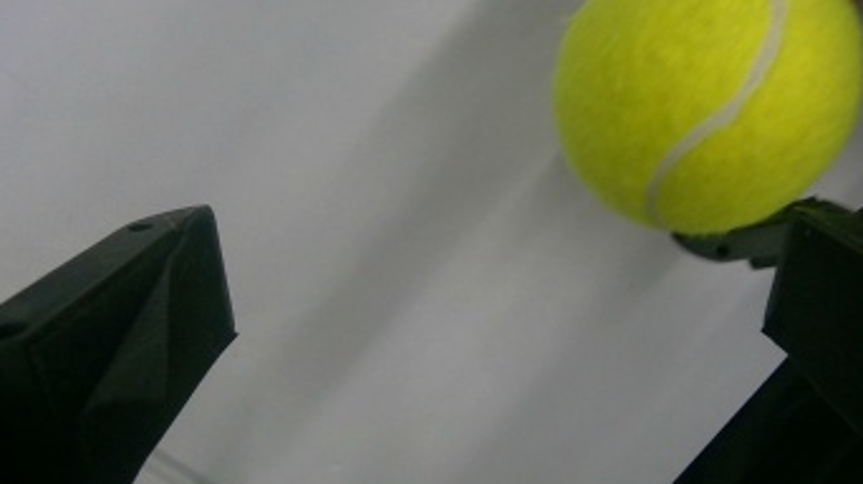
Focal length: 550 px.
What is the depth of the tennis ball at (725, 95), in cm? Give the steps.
True size ≈ 6.3 cm
Edge pixels: (553, 95), (861, 95)
Apparent size = 861 − 553 = 308 px
Depth = focal length × true size / apparent size = 550 × 6.3 / 308 = 11.2 cm
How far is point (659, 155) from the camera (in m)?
0.112
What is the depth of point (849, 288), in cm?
7.6
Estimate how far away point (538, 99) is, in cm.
19.6
